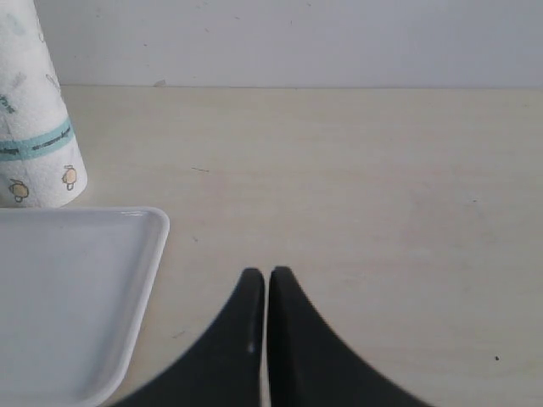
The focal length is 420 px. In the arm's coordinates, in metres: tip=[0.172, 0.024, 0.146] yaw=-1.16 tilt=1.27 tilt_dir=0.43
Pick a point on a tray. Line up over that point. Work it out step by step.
Tray: pixel (78, 267)
Spot straight below the gripper: below the image
Error right in the image ≈ -0.168 m
Error up in the image ≈ 0.165 m
Image right, in the arm's axes = (cos(yaw), sin(yaw)) = (cos(-1.16), sin(-1.16)) = (0.399, -0.917)
Image up, in the arm's axes = (-sin(yaw), cos(yaw)) = (0.917, 0.399)
Move = error right * image right + error up * image up = -0.168 * (0.399, -0.917) + 0.165 * (0.917, 0.399) = (0.084, 0.220) m
Goal = tip + move = (0.172, 0.024) + (0.084, 0.220) = (0.256, 0.244) m
Distance to move = sqrt(0.084^2 + 0.220^2) = 0.235 m
Already lined up (within 0.02 m)? 0.235 >= 0.02, so no
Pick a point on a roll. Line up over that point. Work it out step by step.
Roll: pixel (42, 169)
Spot straight below the gripper: below the image
Error right in the image ≈ -0.219 m
Error up in the image ≈ 0.249 m
Image right, in the arm's axes = (cos(yaw), sin(yaw)) = (cos(-1.16), sin(-1.16)) = (0.399, -0.917)
Image up, in the arm's axes = (-sin(yaw), cos(yaw)) = (0.917, 0.399)
Move = error right * image right + error up * image up = -0.219 * (0.399, -0.917) + 0.249 * (0.917, 0.399) = (0.141, 0.300) m
Goal = tip + move = (0.172, 0.024) + (0.141, 0.300) = (0.313, 0.324) m
Distance to move = sqrt(0.141^2 + 0.300^2) = 0.331 m
Already lined up (within 0.02 m)? 0.331 >= 0.02, so no
